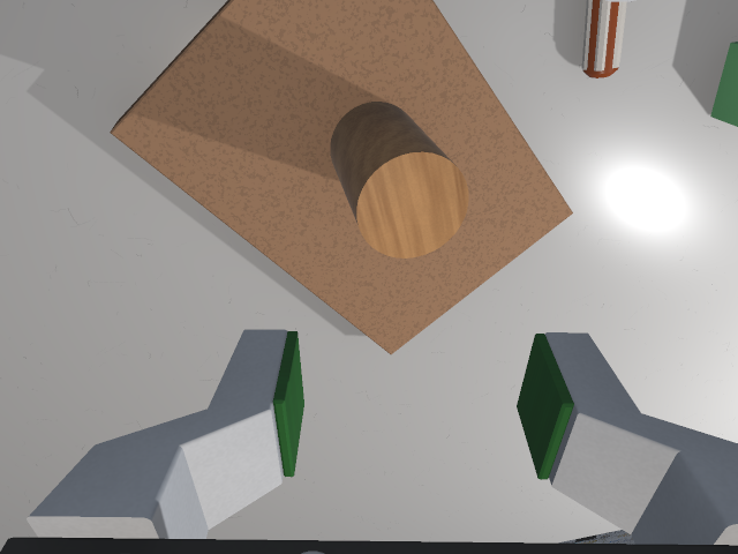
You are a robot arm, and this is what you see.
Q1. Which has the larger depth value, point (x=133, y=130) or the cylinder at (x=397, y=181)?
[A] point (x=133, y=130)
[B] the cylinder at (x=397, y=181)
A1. A

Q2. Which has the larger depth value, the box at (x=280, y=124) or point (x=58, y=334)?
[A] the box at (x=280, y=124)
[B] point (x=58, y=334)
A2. B

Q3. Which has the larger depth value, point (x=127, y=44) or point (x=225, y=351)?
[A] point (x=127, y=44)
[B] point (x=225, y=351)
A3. B

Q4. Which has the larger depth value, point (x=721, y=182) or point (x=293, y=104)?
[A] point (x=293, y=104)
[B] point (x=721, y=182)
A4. B

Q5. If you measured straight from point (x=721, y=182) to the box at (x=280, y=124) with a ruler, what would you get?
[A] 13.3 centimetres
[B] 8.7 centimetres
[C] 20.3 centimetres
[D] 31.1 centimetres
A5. D

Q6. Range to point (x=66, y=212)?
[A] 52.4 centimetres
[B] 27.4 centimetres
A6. B

